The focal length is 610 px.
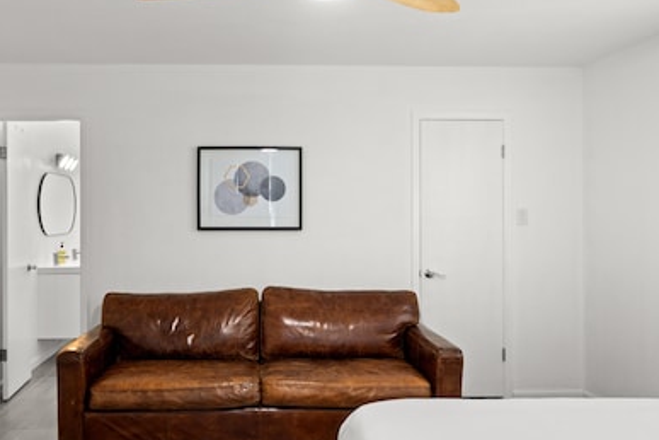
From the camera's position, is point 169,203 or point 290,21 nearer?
point 290,21

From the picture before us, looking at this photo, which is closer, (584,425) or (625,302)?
(584,425)

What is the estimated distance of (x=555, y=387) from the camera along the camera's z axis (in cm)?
470

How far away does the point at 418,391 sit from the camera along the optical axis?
347cm

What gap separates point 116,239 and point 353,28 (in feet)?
7.25

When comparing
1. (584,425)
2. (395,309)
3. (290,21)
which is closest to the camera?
(584,425)

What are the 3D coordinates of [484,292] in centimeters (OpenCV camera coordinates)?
(113, 53, 465)

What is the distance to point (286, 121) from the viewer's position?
14.5ft

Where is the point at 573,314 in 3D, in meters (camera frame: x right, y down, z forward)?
(1.79, 0.70, 4.72)

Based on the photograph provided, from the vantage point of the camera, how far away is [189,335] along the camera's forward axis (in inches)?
154

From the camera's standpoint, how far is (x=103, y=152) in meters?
4.24

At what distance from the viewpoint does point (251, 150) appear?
4.38m

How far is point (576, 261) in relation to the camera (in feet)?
15.5

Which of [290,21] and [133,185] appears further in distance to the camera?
[133,185]

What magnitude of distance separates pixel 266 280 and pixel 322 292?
0.48 m

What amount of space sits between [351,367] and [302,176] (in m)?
1.45

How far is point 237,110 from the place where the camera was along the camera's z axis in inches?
172

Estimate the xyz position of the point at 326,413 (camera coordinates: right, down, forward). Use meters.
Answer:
(-0.03, 1.09, 3.46)

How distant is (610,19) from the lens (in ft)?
11.6

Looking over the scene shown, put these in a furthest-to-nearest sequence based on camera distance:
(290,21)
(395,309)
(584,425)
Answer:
1. (395,309)
2. (290,21)
3. (584,425)

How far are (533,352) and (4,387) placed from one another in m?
3.90

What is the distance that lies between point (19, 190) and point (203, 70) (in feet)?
5.69

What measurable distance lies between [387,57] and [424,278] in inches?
63.9
